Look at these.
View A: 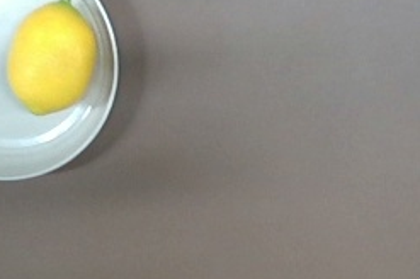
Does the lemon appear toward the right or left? left
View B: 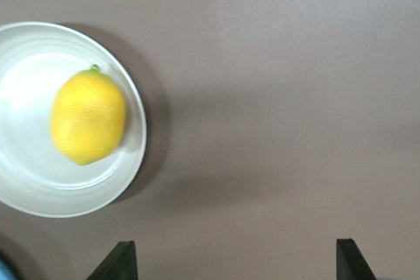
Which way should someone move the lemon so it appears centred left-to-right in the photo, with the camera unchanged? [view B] right
